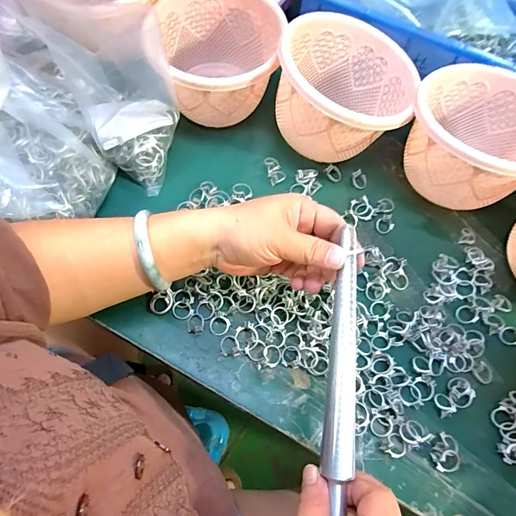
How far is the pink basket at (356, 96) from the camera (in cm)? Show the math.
Opposite edges: (335, 13), (335, 163)
Actual size ≈ 16.1 cm
Size in pixels = 163 - 13 = 150 px
Focal length ≈ 370 px
Distance = focal length · actual size / size in pixels = 370 · 16.1 / 150 = 39.7 cm
